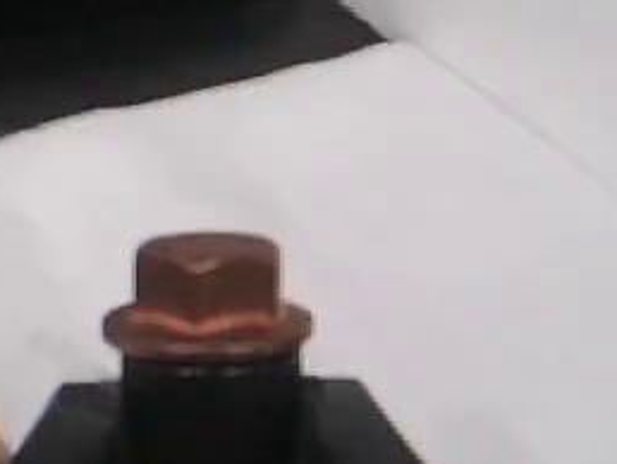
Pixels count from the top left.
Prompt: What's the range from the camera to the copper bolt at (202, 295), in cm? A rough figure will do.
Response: 11 centimetres

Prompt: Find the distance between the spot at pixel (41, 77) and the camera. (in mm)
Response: 659 millimetres

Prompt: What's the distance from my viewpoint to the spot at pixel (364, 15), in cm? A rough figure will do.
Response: 77 centimetres

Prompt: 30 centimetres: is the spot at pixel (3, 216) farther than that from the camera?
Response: yes

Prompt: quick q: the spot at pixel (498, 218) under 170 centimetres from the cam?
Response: yes

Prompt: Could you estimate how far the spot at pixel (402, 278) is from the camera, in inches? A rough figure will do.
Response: 24 inches

